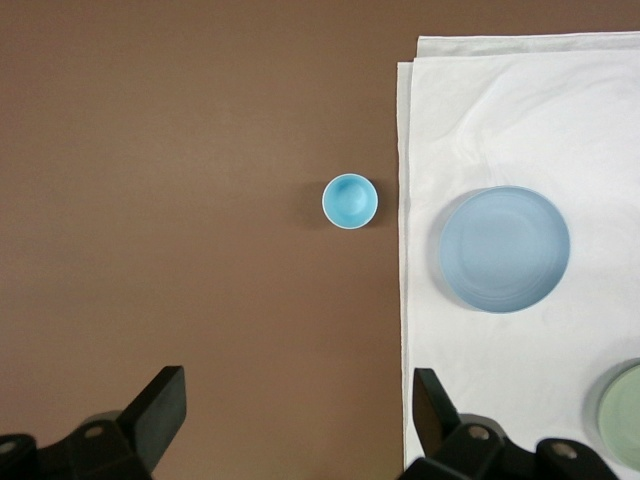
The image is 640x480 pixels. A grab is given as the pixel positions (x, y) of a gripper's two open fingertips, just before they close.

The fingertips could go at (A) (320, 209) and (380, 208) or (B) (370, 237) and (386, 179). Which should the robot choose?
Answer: A

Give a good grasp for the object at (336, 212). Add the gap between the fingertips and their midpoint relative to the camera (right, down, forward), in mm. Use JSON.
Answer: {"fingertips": [[348, 231], [363, 174]], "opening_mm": 88, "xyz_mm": [50, -62, 585]}

